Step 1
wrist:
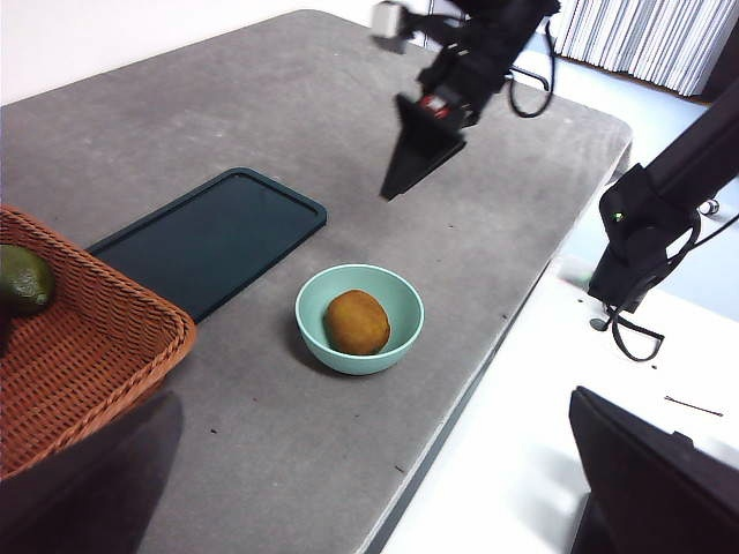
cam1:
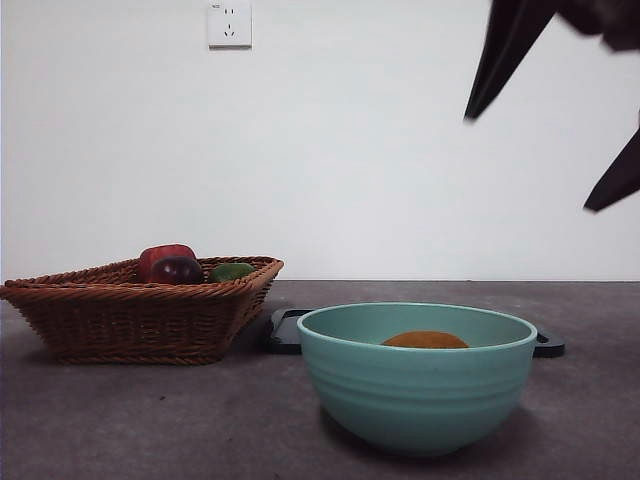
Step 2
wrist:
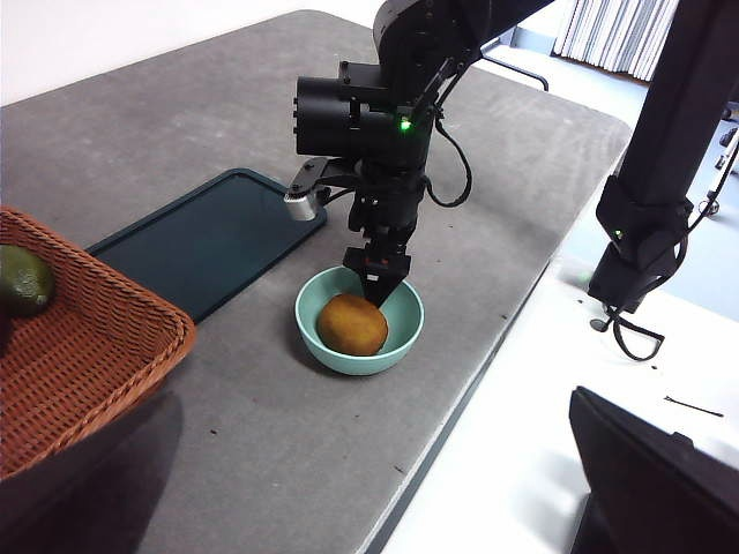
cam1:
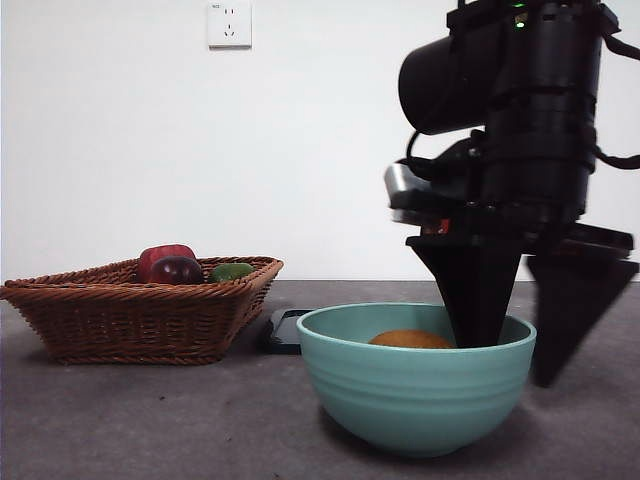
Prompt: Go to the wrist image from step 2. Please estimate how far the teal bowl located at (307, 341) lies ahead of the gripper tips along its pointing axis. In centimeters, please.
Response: 31.7 centimetres

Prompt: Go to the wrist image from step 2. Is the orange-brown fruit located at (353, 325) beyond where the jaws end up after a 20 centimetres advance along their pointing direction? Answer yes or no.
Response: Yes

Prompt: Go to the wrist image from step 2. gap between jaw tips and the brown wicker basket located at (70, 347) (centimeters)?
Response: 44.9 centimetres

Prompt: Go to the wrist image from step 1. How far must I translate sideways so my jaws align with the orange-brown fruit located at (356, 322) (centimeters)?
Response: 2.2 centimetres to the left

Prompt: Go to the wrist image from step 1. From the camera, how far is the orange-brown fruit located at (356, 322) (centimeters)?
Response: 48.9 centimetres

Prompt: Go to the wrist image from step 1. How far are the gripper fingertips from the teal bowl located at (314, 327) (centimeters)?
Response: 39.5 centimetres

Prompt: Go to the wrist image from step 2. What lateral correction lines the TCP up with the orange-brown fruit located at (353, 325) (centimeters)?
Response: 2.4 centimetres to the left

